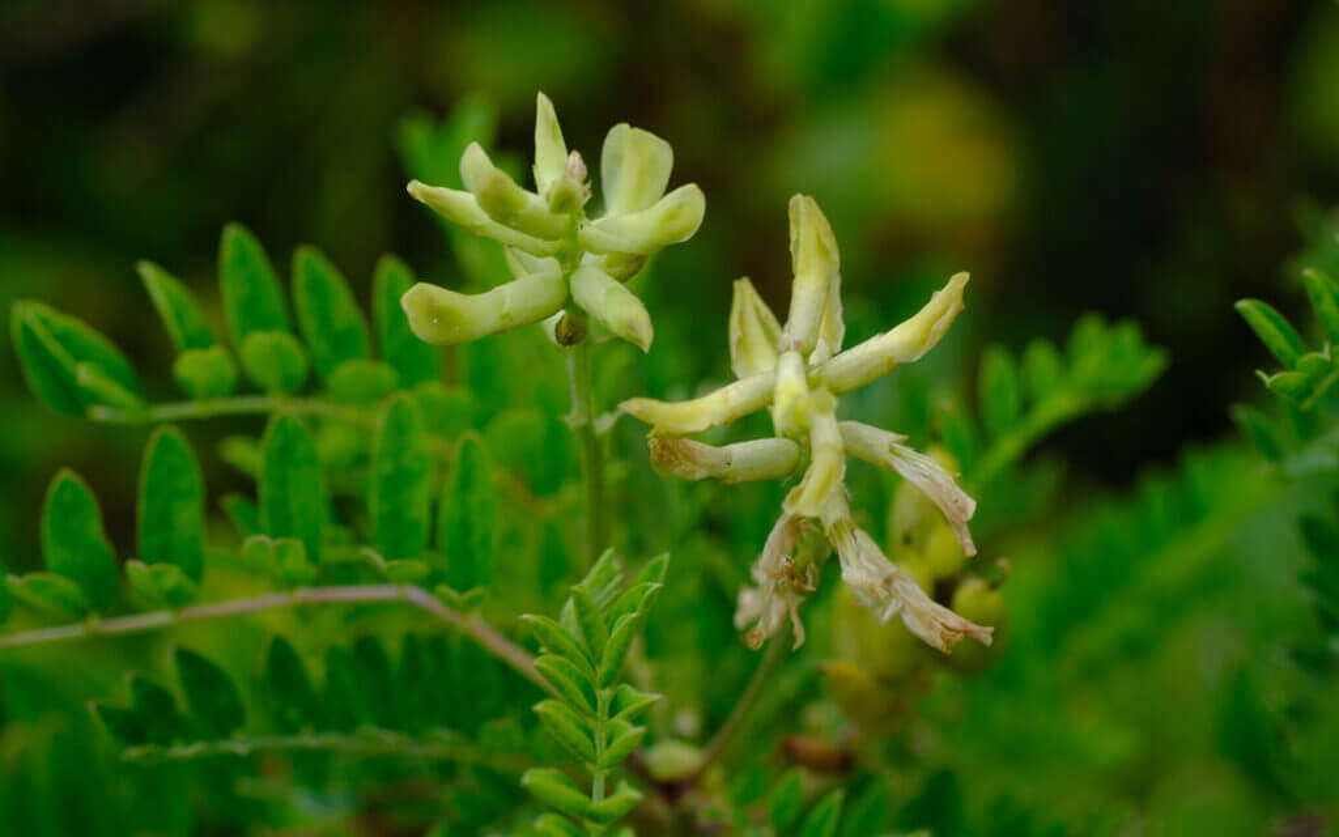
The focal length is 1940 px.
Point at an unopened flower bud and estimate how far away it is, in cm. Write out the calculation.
Location: (481, 309)
Opposite edges: (408, 319), (566, 294)
Size in pixels = sqrt((566 - 408)^2 + (319 - 294)^2) = 160 px
Real size: about 1.3 cm
Distance from the camera = focal length * real size / size in pixels = 1940 * 1.3 / 160 = 15.8 cm
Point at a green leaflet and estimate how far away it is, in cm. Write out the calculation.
Location: (400, 481)
Opposite edges: (398, 559), (402, 392)
Size in pixels = sqrt((402 - 398)^2 + (559 - 392)^2) = 167 px
Real size: about 1.5 cm
Distance from the camera = focal length * real size / size in pixels = 1940 * 1.5 / 167 = 17.4 cm
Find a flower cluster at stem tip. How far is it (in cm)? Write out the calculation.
Location: (815, 440)
Opposite edges: (790, 203), (883, 620)
Size in pixels = sqrt((883 - 790)^2 + (620 - 203)^2) = 427 px
Real size: about 3.4 cm
Distance from the camera = focal length * real size / size in pixels = 1940 * 3.4 / 427 = 15.4 cm
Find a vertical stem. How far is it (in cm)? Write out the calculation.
Location: (589, 449)
Opposite edges: (577, 344), (599, 556)
Size in pixels = sqrt((599 - 577)^2 + (556 - 344)^2) = 213 px
Real size: about 1.8 cm
Distance from the camera = focal length * real size / size in pixels = 1940 * 1.8 / 213 = 16.4 cm
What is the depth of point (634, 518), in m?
0.22
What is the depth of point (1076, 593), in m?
0.23
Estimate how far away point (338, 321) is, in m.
0.20
